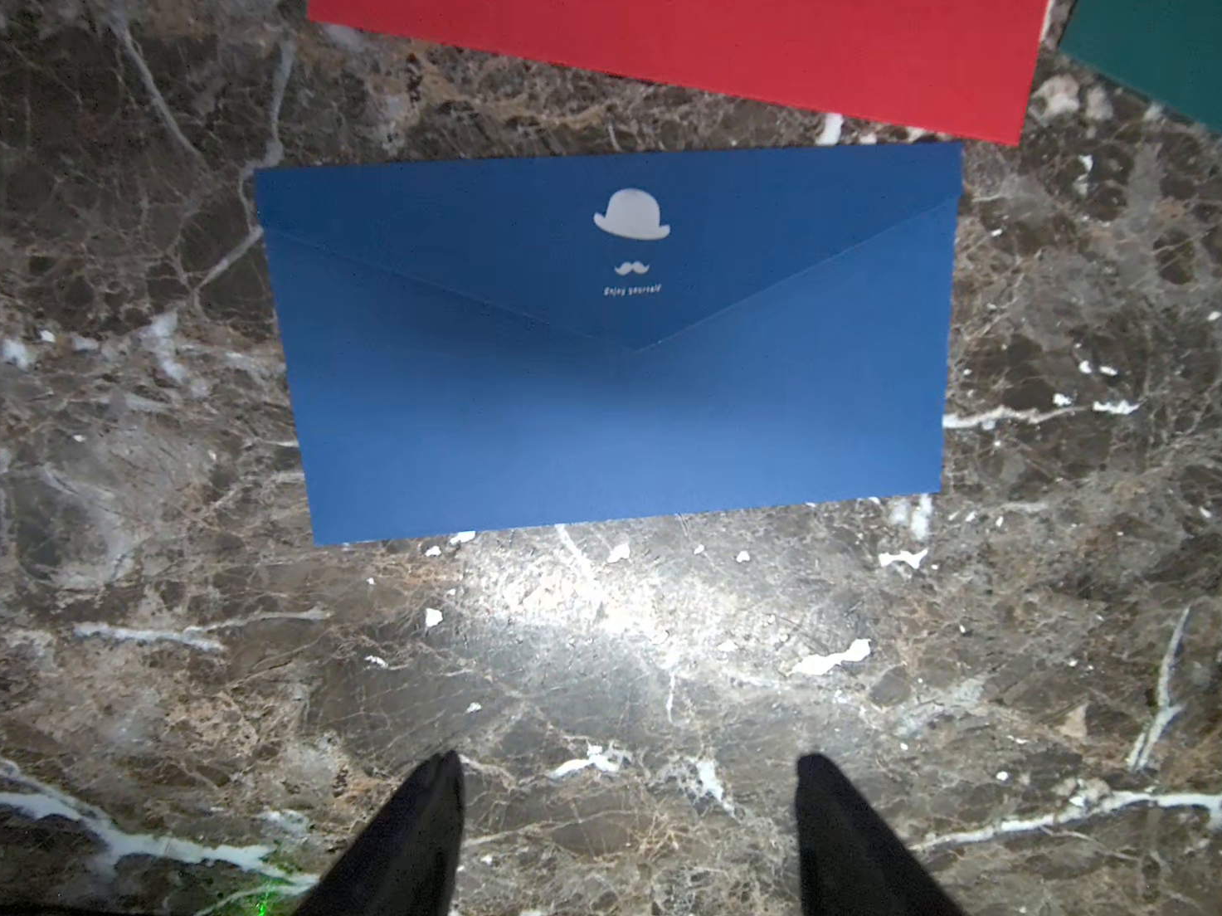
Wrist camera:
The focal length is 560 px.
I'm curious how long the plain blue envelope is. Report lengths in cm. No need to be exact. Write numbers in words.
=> twenty-two centimetres
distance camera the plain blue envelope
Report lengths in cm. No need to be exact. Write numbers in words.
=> eighteen centimetres
